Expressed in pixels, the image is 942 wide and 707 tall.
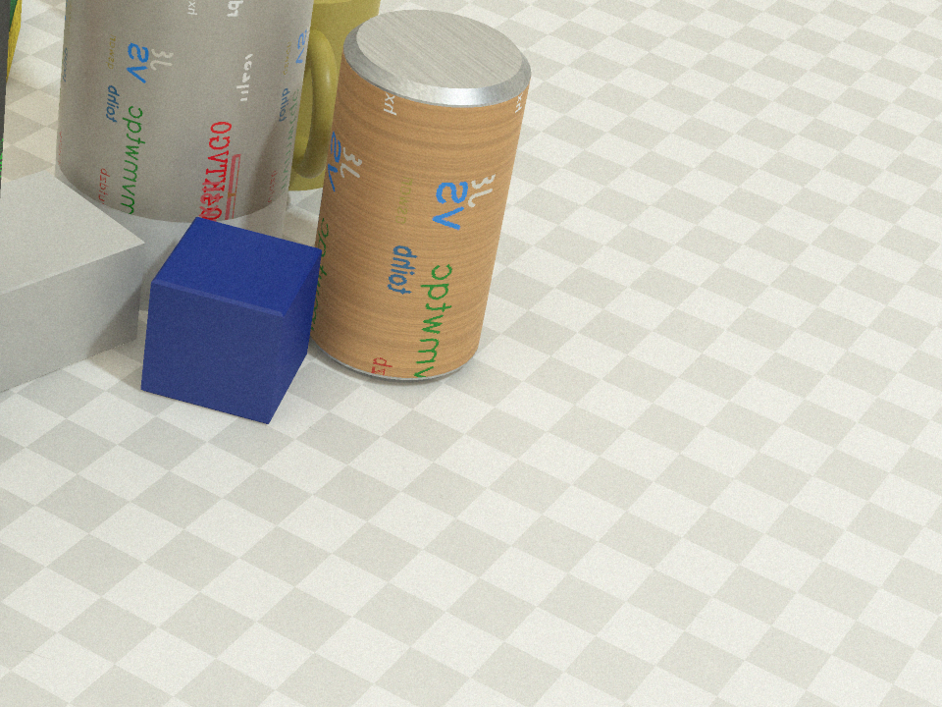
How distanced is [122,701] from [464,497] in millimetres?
158

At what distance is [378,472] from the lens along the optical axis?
2.609 feet

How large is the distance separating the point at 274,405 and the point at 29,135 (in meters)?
0.208

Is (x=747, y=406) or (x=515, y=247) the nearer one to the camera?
(x=747, y=406)

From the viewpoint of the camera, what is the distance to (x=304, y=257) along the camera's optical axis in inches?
31.99

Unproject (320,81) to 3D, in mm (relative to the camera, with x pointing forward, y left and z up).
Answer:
(882, 58, 104)

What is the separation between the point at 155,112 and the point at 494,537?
0.627ft

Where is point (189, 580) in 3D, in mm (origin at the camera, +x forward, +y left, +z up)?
(733, 90, -72)

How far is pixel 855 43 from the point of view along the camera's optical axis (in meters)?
1.147

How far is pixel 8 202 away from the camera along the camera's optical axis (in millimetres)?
820

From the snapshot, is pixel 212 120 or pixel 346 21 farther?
pixel 346 21

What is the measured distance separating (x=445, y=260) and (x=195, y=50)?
11.3 cm

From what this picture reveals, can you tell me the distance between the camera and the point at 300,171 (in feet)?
2.983

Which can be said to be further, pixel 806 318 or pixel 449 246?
pixel 806 318

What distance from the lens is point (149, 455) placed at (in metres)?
0.783

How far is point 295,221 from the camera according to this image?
0.923 meters

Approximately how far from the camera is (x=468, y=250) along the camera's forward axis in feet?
2.669

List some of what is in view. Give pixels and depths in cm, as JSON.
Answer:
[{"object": "cube", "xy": [230, 319], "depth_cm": 78.7}]
